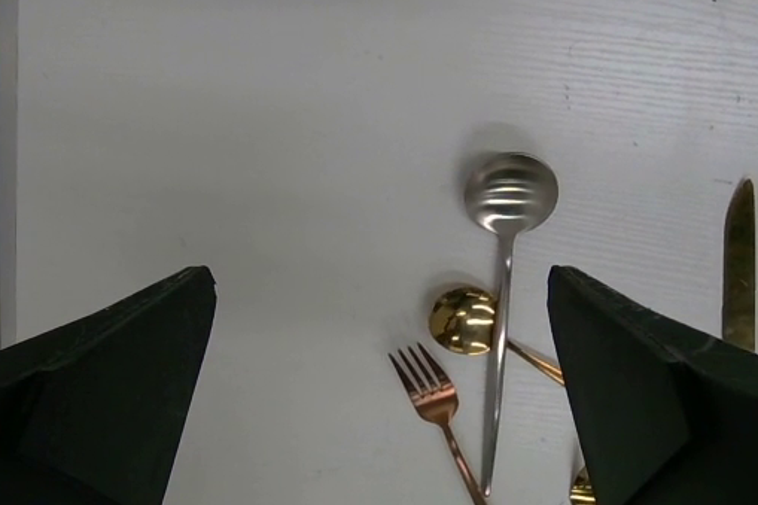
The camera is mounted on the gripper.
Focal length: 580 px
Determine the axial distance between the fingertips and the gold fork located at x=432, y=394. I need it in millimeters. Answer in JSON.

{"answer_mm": 51}

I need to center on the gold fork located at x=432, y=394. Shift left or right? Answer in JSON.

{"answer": "right"}

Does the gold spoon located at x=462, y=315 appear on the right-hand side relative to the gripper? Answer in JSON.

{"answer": true}

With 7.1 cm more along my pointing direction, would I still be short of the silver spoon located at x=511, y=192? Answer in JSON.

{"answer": true}

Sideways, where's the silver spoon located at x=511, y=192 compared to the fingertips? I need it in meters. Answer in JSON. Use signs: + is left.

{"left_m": -0.06}

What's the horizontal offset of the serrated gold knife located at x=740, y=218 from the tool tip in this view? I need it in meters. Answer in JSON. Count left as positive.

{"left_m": -0.19}

